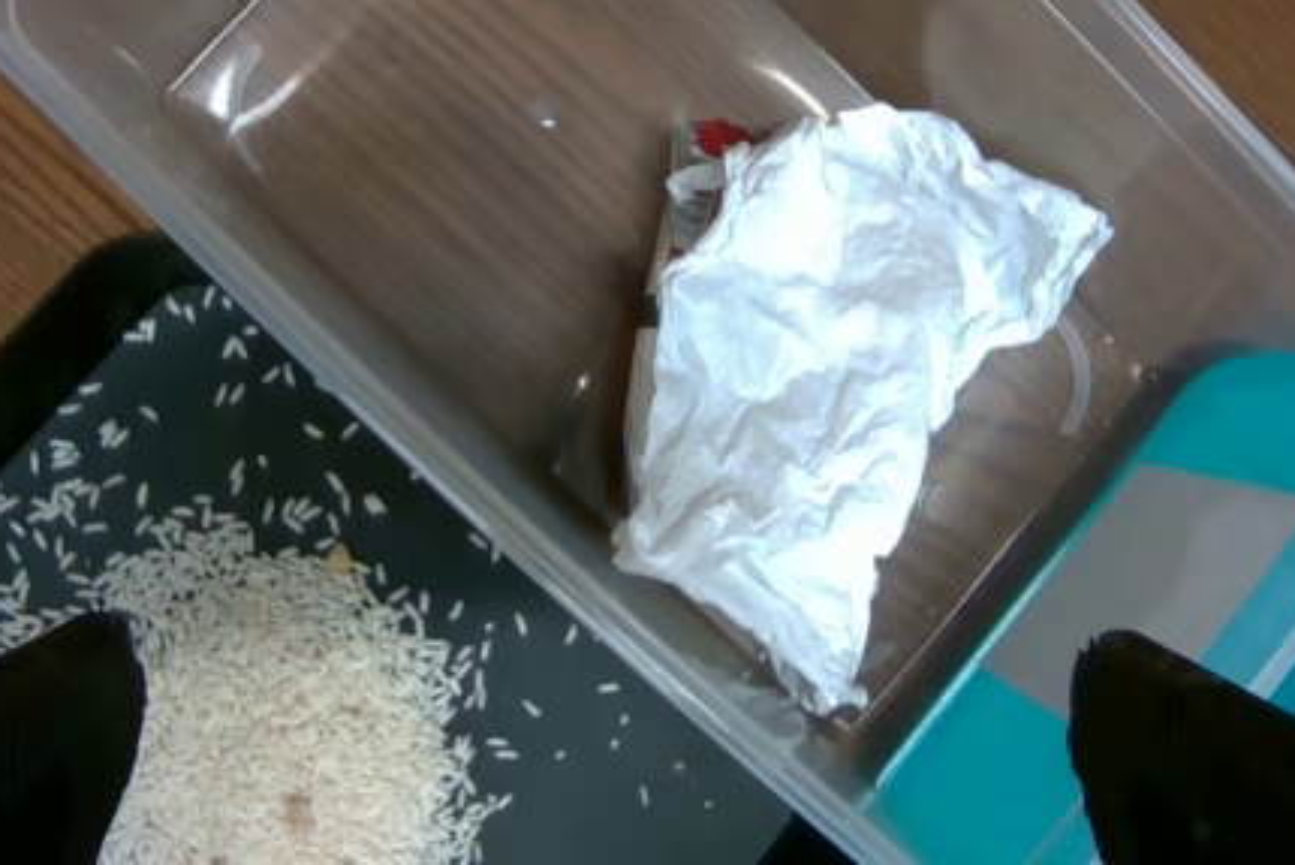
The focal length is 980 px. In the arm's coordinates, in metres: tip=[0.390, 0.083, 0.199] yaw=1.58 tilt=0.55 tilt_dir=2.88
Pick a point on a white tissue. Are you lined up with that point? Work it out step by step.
White tissue: at (886, 260)
Where the gripper would land: (519, 520)
Error right in the picture ≈ 0.105 m
Error up in the picture ≈ 0.065 m
Picture right, in the arm's axes = (cos(yaw), sin(yaw)) = (cos(1.58), sin(1.58)) = (-0.009, 1.000)
Picture up, in the arm's axes = (-sin(yaw), cos(yaw)) = (-1.000, -0.009)
Move = error right × picture right + error up × picture up = 0.105 × (-0.009, 1.000) + 0.065 × (-1.000, -0.009) = (-0.066, 0.104) m
Target = tip + move = (0.390, 0.083) + (-0.066, 0.104) = (0.324, 0.187) m
Distance to move = √((-0.066)² + 0.104²) = 0.123 m
Lined up (within 0.02 m)? 0.123 ≥ 0.02, so no
